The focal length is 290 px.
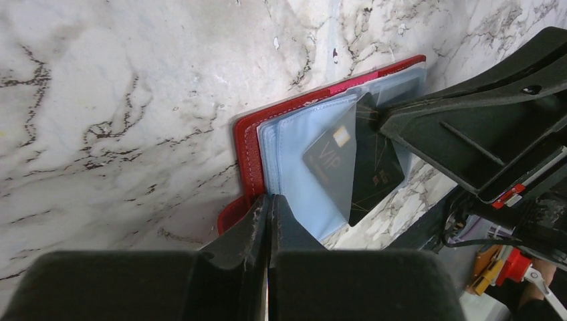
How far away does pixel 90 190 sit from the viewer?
0.099 meters

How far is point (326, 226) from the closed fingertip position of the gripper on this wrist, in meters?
0.055

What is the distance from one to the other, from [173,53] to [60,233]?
73mm

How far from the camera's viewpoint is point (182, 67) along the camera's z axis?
0.104 m

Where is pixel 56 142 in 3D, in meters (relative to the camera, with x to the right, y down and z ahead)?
(-0.071, -0.007, 0.088)

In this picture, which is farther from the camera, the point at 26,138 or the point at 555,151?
the point at 555,151

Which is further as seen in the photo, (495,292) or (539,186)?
(495,292)

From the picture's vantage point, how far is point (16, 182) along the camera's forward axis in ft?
0.281

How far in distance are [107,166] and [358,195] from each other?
0.483ft

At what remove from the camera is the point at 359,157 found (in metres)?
0.180

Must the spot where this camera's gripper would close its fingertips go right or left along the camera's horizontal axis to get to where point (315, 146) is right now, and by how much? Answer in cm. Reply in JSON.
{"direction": "right", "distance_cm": 2.3}

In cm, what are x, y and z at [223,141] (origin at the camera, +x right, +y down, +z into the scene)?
(-2.7, -1.0, 12.7)

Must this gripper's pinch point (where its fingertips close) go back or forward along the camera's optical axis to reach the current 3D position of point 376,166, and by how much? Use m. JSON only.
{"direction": "forward", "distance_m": 0.044}

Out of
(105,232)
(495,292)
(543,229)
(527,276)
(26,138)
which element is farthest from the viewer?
(495,292)

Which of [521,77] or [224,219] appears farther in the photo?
[521,77]

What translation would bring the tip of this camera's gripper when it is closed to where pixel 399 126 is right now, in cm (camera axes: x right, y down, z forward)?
(7.4, -4.1, 2.0)

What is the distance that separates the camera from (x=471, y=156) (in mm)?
181

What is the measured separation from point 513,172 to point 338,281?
7.46 inches

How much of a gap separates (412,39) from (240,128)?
0.458 ft

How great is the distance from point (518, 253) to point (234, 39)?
152.2 centimetres

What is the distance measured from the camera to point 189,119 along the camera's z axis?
0.370ft

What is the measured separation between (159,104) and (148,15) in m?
0.029

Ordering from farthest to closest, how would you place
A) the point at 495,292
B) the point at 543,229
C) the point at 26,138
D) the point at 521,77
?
1. the point at 495,292
2. the point at 543,229
3. the point at 521,77
4. the point at 26,138

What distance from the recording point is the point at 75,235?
0.102 meters

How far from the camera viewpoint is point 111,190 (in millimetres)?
104

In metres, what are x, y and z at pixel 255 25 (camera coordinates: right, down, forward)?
(-0.013, -0.056, 0.116)

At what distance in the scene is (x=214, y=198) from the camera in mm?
135
